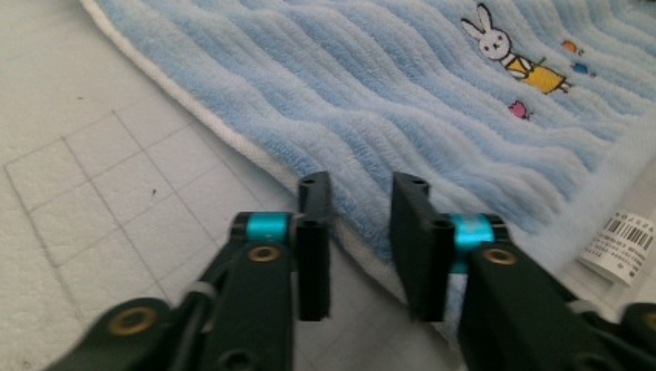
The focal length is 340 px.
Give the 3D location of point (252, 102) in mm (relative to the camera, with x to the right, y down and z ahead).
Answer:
(-30, -33, 134)

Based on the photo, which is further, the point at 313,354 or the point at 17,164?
the point at 17,164

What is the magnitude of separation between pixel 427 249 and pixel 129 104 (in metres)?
0.130

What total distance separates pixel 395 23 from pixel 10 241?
0.163m

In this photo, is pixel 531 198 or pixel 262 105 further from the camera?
pixel 262 105

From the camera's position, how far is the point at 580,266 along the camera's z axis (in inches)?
4.13

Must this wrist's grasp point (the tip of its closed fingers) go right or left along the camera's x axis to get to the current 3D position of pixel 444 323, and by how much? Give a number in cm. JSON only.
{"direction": "right", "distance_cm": 2.1}

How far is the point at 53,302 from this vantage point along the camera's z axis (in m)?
0.095

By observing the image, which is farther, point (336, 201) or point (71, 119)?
point (71, 119)

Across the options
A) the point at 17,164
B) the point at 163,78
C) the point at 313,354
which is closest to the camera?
the point at 313,354

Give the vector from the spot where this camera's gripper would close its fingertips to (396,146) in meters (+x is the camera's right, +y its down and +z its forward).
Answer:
(0.014, -0.021, 0.000)

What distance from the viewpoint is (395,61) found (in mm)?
146

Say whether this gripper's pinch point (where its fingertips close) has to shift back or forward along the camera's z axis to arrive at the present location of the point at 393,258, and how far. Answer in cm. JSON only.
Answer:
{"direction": "back", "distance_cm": 2.1}

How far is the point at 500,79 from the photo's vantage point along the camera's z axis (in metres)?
0.156

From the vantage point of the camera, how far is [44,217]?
10.8 cm

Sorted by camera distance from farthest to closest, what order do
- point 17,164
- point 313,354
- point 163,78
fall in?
point 163,78, point 17,164, point 313,354

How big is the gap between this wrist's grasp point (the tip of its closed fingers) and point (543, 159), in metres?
0.069

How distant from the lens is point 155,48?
0.471 ft

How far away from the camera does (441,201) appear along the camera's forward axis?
0.102 meters

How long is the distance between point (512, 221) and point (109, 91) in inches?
6.32

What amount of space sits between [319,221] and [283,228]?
11 mm

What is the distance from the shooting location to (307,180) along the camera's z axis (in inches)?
3.54

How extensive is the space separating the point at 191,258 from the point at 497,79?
15.1cm

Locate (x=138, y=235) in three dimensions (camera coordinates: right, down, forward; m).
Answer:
(-0.061, 0.016, 0.107)

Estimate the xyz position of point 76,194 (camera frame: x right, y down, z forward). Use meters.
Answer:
(-0.086, 0.003, 0.113)

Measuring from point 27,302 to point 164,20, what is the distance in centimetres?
11.8

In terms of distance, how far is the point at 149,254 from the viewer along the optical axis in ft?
0.343
